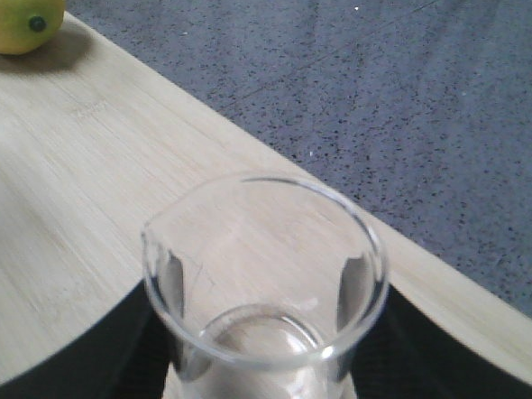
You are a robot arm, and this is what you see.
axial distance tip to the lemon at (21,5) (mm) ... 149
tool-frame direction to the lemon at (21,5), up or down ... up
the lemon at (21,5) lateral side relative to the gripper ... left
